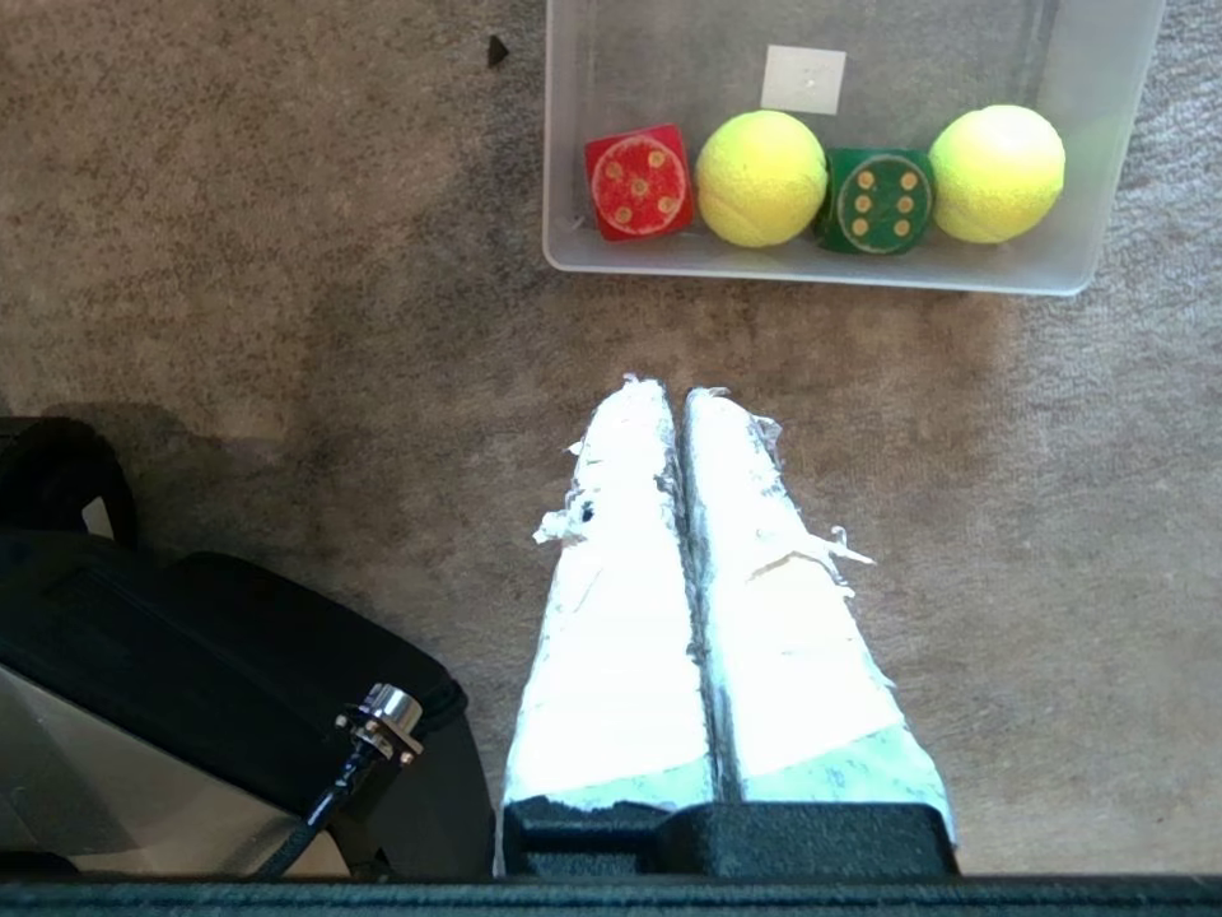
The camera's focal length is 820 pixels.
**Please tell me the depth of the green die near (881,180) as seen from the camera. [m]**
0.393 m

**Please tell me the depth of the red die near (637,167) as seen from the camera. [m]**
0.394 m

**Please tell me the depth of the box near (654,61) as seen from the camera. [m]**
0.423 m

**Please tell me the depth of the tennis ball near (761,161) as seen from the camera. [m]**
0.385 m

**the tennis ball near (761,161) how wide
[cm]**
6.3 cm

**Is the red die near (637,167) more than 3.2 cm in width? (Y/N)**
Y

